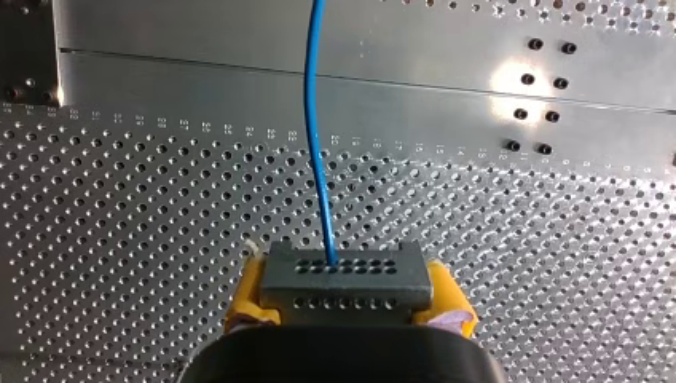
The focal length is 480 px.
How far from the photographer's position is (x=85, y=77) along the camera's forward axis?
0.43m

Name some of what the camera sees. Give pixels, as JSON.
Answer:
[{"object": "grey connector", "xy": [343, 278]}]

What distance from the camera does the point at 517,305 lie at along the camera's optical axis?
1.658ft

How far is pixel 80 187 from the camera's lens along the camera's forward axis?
460 millimetres

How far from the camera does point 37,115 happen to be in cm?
43.9

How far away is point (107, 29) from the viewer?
0.42 meters

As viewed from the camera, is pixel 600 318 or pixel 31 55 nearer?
pixel 31 55

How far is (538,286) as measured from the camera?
1.633ft

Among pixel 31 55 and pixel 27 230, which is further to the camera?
pixel 27 230

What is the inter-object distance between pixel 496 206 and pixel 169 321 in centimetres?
35.5

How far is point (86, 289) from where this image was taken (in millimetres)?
494

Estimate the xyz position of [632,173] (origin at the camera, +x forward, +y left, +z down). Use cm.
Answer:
(46.0, -27.9, -3.0)

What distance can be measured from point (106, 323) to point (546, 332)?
466 millimetres

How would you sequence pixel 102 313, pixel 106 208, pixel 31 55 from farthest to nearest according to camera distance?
pixel 102 313 → pixel 106 208 → pixel 31 55

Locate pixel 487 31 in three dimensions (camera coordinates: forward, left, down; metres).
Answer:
(0.419, -0.128, -0.151)

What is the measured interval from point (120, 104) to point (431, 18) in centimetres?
28.7

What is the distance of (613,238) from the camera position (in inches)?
18.95

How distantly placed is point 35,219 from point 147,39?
21.1cm
